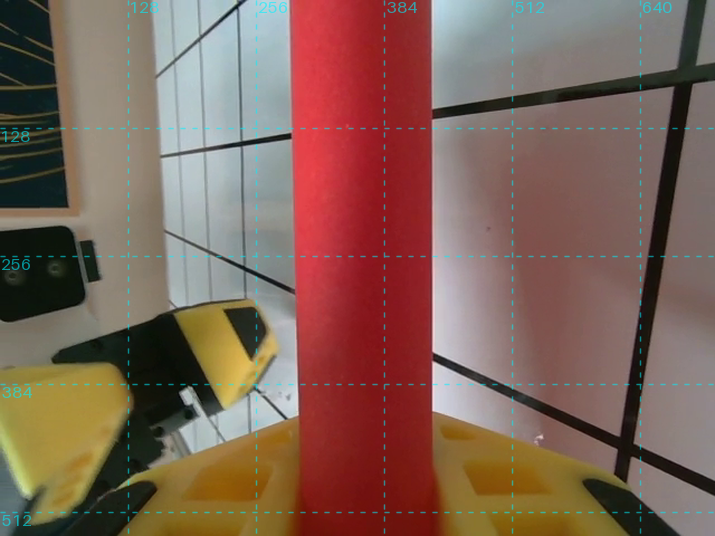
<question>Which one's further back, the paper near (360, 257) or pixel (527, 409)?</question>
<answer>Pixel (527, 409)</answer>
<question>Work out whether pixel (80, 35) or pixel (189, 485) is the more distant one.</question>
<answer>Pixel (80, 35)</answer>
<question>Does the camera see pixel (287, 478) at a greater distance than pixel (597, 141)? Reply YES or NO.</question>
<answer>NO</answer>
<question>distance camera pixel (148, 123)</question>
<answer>605 mm</answer>
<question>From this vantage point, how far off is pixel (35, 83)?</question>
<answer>544 mm</answer>
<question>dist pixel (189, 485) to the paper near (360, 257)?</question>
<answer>42 mm</answer>
